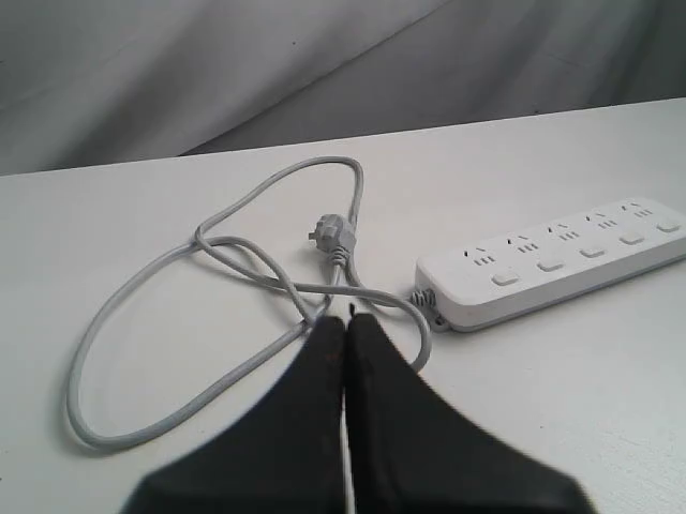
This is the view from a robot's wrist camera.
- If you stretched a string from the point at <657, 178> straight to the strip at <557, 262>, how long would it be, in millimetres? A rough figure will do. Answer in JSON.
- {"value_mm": 264}
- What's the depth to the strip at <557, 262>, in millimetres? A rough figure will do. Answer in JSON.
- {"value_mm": 395}
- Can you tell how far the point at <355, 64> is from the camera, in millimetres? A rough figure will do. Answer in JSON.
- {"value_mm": 899}
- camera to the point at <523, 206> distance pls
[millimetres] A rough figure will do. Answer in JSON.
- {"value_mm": 531}
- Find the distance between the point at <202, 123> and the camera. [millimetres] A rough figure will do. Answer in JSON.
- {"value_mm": 864}
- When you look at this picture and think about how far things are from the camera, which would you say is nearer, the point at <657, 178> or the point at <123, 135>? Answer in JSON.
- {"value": "point at <657, 178>"}
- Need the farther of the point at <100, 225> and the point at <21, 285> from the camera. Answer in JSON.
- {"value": "point at <100, 225>"}
